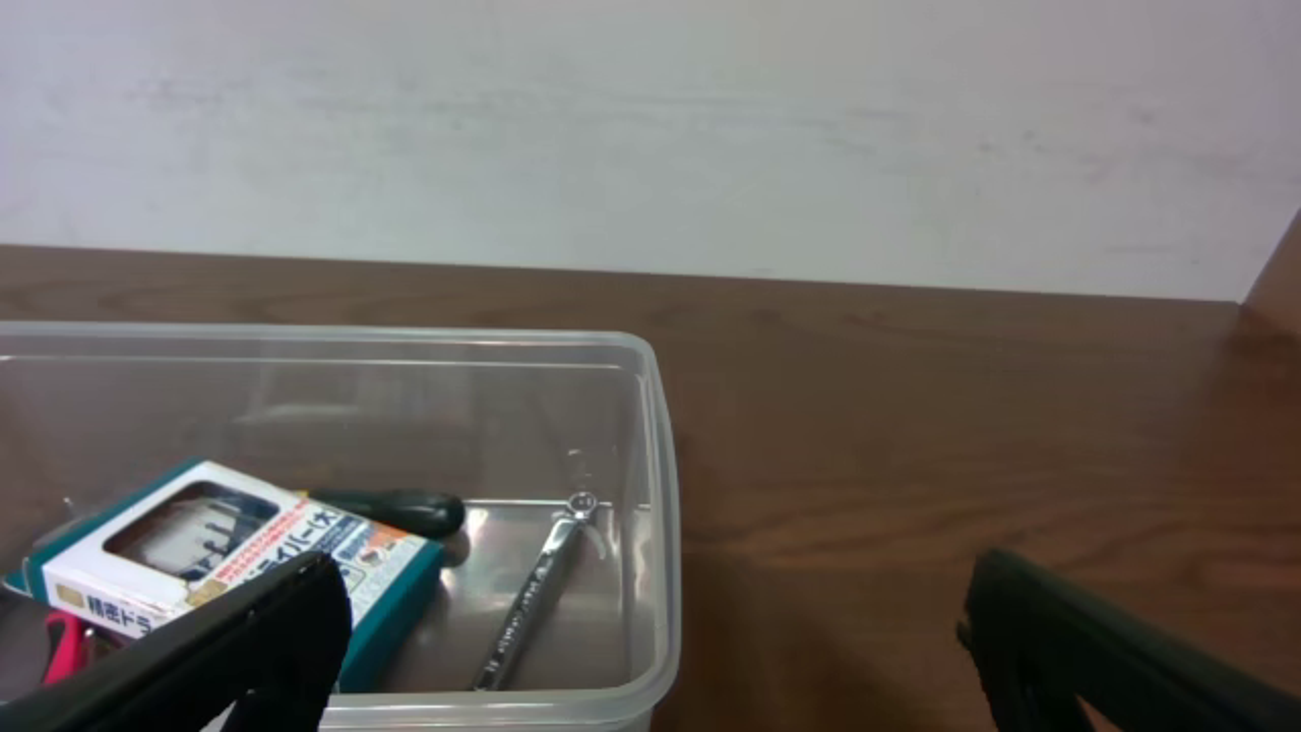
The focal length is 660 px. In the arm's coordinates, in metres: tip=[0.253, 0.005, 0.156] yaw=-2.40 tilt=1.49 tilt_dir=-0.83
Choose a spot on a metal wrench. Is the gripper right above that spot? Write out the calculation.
Metal wrench: at (543, 582)
Going straight down, the gripper lands: below the picture
Error right in the picture ≈ -0.046 m
Error up in the picture ≈ 0.150 m
Picture right, in the arm's axes = (cos(yaw), sin(yaw)) = (cos(-2.40), sin(-2.40)) = (-0.737, -0.675)
Picture up, in the arm's axes = (-sin(yaw), cos(yaw)) = (0.675, -0.737)
Move = error right × picture right + error up × picture up = -0.046 × (-0.737, -0.675) + 0.150 × (0.675, -0.737) = (0.135, -0.079) m
Target = tip + move = (0.253, 0.005) + (0.135, -0.079) = (0.388, -0.074) m
Length of the move = √(0.135² + (-0.079)²) = 0.156 m
Lined up (within 0.02 m)? 0.156 ≥ 0.02, so no
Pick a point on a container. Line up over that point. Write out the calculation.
Container: at (509, 417)
Going straight down, the gripper lands: below the picture
Error right in the picture ≈ -0.065 m
Error up in the picture ≈ 0.200 m
Picture right, in the arm's axes = (cos(yaw), sin(yaw)) = (cos(-2.40), sin(-2.40)) = (-0.737, -0.675)
Picture up, in the arm's axes = (-sin(yaw), cos(yaw)) = (0.675, -0.737)
Move = error right × picture right + error up × picture up = -0.065 × (-0.737, -0.675) + 0.200 × (0.675, -0.737) = (0.183, -0.104) m
Target = tip + move = (0.253, 0.005) + (0.183, -0.104) = (0.436, -0.099) m
Length of the move = √(0.183² + (-0.104)²) = 0.210 m
Already lined up (within 0.02 m)? 0.210 ≥ 0.02, so no
